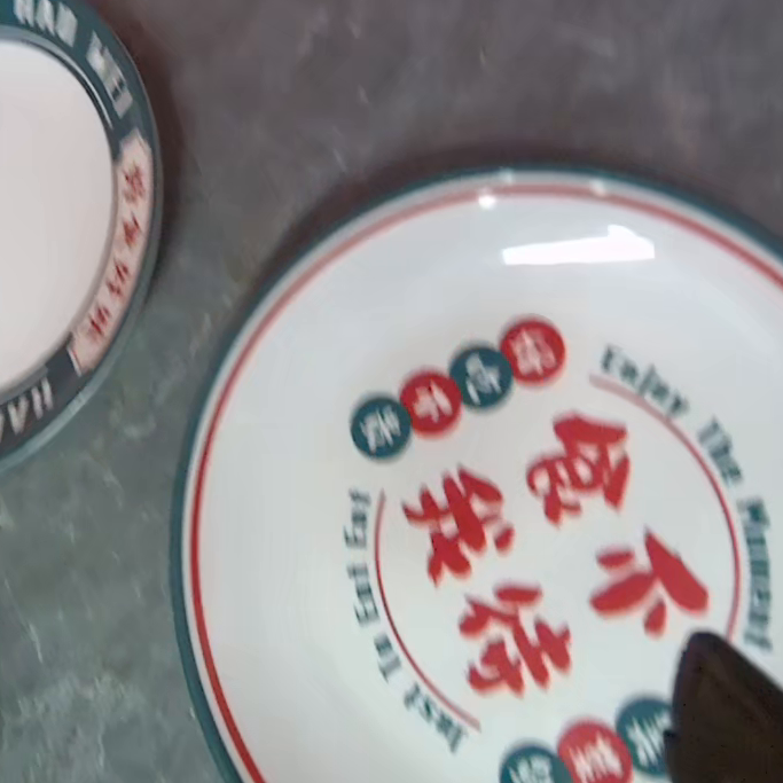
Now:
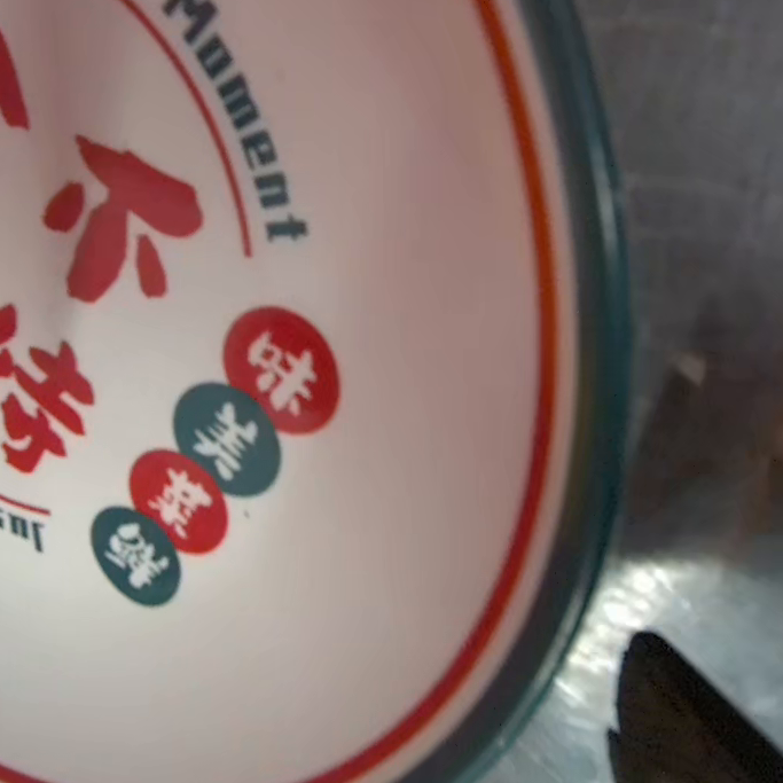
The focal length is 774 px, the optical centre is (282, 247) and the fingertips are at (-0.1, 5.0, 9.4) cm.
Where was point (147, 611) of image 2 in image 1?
out of view
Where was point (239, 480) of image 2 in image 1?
[650, 767]
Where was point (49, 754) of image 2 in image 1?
out of view
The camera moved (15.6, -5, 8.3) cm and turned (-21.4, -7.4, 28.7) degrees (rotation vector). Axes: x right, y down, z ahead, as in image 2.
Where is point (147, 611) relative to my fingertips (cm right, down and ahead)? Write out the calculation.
Match in image 1: out of view, so can't triangulate
Estimated depth: about 13.7 cm
Right of the camera: about -2.4 cm
Down from the camera: about 6.0 cm
Offset = (right, down, depth) - fingertips = (-2.4, 6.0, 13.7) - (-0.1, 5.0, 9.4) = (-2.3, 1.0, 4.3) cm
Is that point where the fingertips would close? no
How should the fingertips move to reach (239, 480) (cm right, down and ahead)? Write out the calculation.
Match in image 1: (650, 767)
Lens distortion: small
Without the rotation = (650, 767) rotated by (21.4, 7.4, -28.7) degrees = (859, 213)
Disparity in x = 859 - 239 = 620 px
Pixels from centre = 859 - 282 = 577 px
Depth = (focal length * move right - pixels from centre * move ahead) / disparity = (774 * 15.6 - 577 * 8.3) / 620 = (12074.4 - 4789.1) / 620 = 7285.3 / 620 = 11.8 cm
Right of the camera: about -0.6 cm
Down from the camera: about 3.3 cm
Offset = (right, down, depth) - fingertips = (-0.6, 3.3, 11.8) - (-0.1, 5.0, 9.4) = (-0.5, -1.7, 2.4) cm
Is that point where the fingertips would close? no
